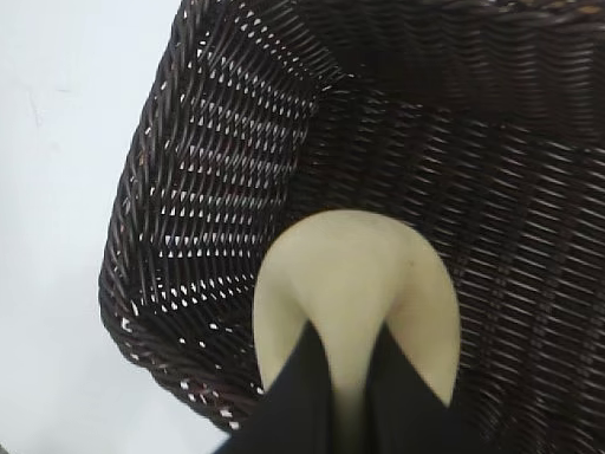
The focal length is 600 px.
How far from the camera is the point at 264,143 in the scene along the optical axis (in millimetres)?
345

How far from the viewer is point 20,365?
47.1 cm

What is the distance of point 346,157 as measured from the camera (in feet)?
1.136

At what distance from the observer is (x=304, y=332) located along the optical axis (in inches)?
4.35

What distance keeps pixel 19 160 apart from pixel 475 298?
0.388 metres

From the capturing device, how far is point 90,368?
437mm

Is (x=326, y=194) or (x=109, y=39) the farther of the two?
(x=109, y=39)

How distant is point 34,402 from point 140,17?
29.6 cm

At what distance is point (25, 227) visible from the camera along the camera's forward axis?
0.493 m

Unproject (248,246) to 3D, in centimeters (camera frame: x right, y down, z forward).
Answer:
(-3.1, 1.1, 35.4)

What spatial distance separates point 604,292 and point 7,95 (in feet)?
1.574

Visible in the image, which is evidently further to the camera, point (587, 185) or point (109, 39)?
point (109, 39)

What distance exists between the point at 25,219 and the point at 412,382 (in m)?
0.467

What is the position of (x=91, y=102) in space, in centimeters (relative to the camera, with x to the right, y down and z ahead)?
(-16.2, -9.7, 47.7)

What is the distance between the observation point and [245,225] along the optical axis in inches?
13.82

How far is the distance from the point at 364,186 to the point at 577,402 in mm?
151

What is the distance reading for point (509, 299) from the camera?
0.295 meters

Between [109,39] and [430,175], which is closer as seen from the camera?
[430,175]

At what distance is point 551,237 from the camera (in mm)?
291

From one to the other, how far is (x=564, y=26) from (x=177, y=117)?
0.181 meters

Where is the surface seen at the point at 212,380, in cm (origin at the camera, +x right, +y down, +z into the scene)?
(-3.8, 6.5, 26.3)
